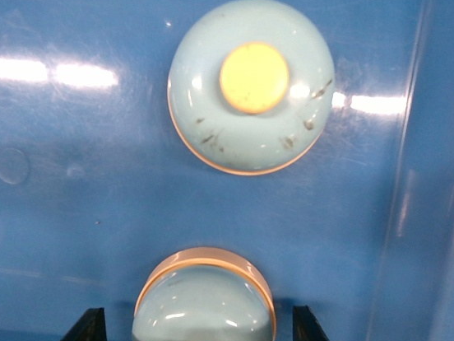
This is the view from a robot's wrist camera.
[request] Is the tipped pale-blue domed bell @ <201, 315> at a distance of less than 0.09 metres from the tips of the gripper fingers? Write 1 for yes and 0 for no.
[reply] 1
